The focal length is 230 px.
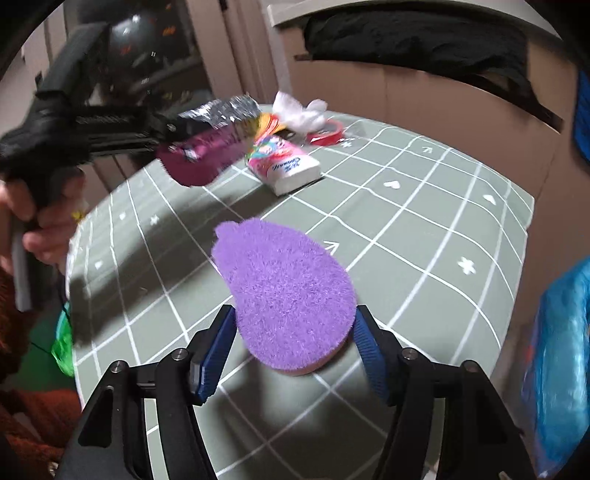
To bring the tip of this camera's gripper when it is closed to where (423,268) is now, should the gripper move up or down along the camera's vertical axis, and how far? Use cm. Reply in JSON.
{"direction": "up", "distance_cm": 2.4}

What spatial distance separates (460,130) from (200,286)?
544mm

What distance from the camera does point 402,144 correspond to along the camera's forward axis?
0.802 feet

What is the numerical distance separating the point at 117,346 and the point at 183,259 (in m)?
0.104

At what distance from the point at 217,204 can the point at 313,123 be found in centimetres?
15.8

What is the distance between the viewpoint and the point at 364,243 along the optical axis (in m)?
0.165

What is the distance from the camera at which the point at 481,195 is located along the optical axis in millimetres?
162

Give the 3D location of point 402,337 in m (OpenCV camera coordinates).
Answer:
(0.064, 0.051, 0.115)

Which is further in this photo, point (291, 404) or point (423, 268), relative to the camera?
point (423, 268)

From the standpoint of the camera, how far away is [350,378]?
0.109m

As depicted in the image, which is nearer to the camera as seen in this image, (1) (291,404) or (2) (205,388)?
(2) (205,388)

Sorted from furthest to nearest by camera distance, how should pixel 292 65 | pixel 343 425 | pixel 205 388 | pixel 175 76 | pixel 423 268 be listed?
pixel 175 76 → pixel 292 65 → pixel 423 268 → pixel 343 425 → pixel 205 388

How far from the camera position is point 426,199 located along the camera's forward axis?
178mm

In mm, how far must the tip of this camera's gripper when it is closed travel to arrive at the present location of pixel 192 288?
91

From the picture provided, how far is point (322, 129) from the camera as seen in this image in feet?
0.879

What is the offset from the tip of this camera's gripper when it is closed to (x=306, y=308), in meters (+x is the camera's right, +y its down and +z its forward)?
(0.005, -0.007, -0.016)

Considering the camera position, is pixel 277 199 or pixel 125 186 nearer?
pixel 277 199

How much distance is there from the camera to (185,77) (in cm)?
112.4

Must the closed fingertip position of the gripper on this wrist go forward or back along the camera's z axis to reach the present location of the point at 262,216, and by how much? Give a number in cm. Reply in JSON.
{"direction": "forward", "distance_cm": 7.9}

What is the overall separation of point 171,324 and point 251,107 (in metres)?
0.181

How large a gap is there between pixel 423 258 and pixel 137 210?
1.170ft

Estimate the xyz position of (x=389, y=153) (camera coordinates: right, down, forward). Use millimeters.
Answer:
(115, -117, 238)

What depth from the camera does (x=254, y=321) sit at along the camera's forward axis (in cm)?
11.2

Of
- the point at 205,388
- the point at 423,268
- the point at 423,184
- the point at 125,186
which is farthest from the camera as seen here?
the point at 125,186

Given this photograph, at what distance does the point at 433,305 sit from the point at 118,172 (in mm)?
1071

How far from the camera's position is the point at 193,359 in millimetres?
72

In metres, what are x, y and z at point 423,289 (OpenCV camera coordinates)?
(0.085, 0.026, 0.130)
